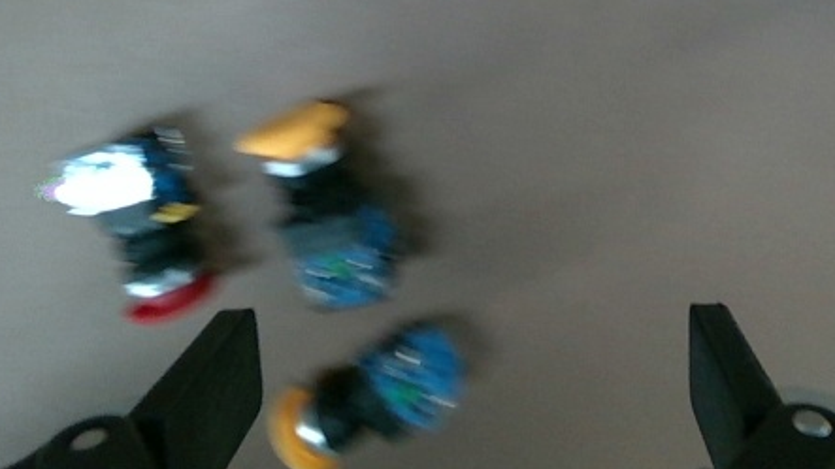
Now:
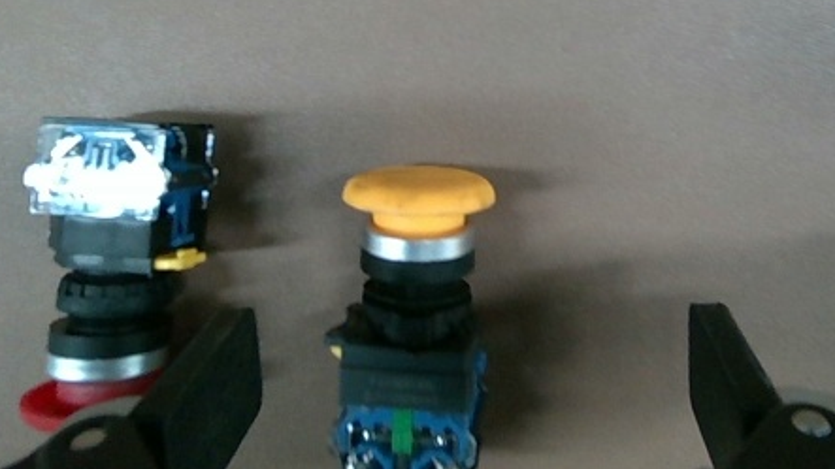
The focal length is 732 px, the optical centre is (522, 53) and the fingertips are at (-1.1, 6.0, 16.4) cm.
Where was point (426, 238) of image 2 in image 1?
[312, 156]
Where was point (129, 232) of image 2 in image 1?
[142, 209]
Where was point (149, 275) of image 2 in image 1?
[168, 228]
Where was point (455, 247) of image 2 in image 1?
[331, 155]
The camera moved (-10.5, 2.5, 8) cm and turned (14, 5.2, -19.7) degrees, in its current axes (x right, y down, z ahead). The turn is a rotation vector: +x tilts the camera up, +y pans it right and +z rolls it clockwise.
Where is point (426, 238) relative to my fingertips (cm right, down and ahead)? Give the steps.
Same point in image 1: (312, 156)
Lens distortion: small
Corrected for the turn = (312, 156) rotated by (-14, -5.2, 19.7) degrees = (168, 253)
Parallax in x = 168 - 426 = -258 px
Pixels from centre = 168 - 522 = -354 px
Depth = (focal length * move right - pixels from centre * move ahead) / parallax = (732 * (-10.5) - (-354) * 8) / (-258) = (-7686 - (-2832)) / (-258) = -4854 / (-258) = 18.8 cm
Right of the camera = (x - centre x) * depth / focal length = (426 - 522) * 18.8 / 732 = -2.5 cm
Down from the camera = (y - centre y) * depth / focal length = (238 - 53) * 18.8 / 732 = 4.8 cm
Offset = (right, down, depth) - fingertips = (-2.5, 4.8, 18.8) - (-1.1, 6.0, 16.4) = (-1.4, -1.2, 2.4) cm
Would closing now pinch that exact spot? no
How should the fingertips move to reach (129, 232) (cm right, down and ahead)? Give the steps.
Same point in image 1: (142, 209)
Lens distortion: small
Corrected for the turn = (142, 209) rotated by (-14, -5.2, 19.7) degrees = (-42, 248)
Parallax in x = -42 - 129 = -171 px
Pixels from centre = -42 - 522 = -564 px
Depth = (focal length * move right - pixels from centre * move ahead) / parallax = (732 * (-10.5) - (-564) * 8) / (-171) = (-7686 - (-4512)) / (-171) = -3174 / (-171) = 18.6 cm
Right of the camera = (x - centre x) * depth / focal length = (129 - 522) * 18.6 / 732 = -10.0 cm
Down from the camera = (y - centre y) * depth / focal length = (232 - 53) * 18.6 / 732 = 4.5 cm
Offset = (right, down, depth) - fingertips = (-10.0, 4.5, 18.6) - (-1.1, 6.0, 16.4) = (-8.9, -1.5, 2.2) cm
Would closing now pinch that exact spot? no
